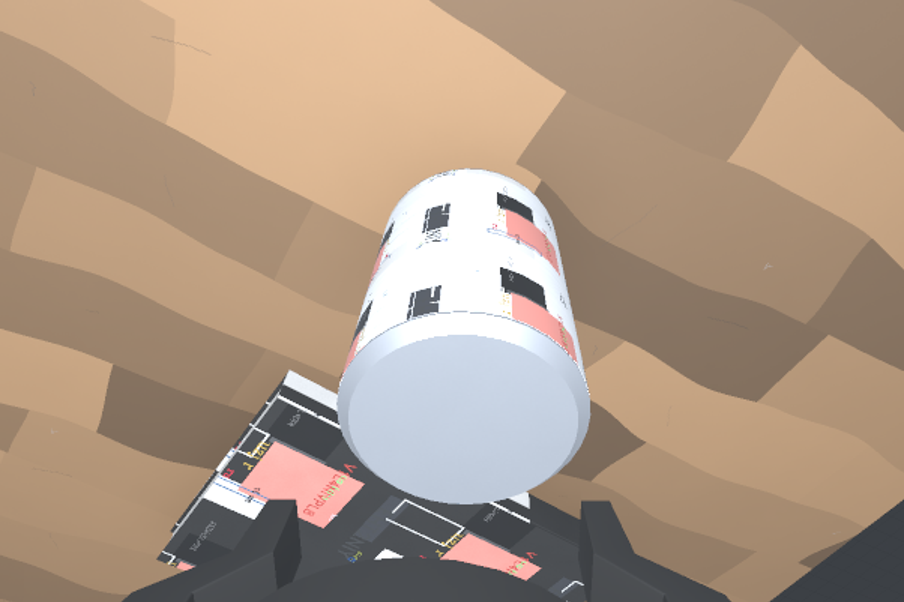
you need to point at the can - up or down in your camera picture? -> up
How far from the tips of my gripper is the spot at column 572, row 108? In inches, please. -> 6.4
Are my fingertips within 4.2 inches of the book? Write 1 for yes and 0 for no. -> 0
The can, left or right of the fingertips, and how much? In inches, please. Positive means right. -> 0.2
